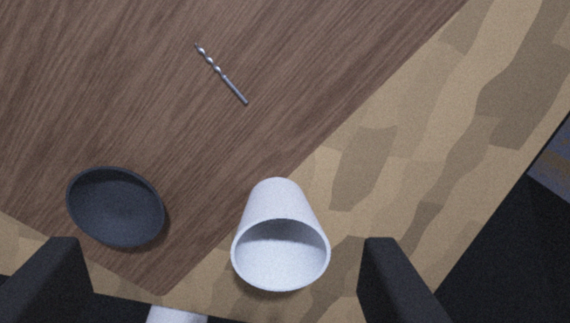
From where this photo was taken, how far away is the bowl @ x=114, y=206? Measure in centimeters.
34
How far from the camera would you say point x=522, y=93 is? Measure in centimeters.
32
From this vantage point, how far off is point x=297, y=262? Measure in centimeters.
32
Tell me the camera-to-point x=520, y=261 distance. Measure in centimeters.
151
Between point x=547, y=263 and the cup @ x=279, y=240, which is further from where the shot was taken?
point x=547, y=263
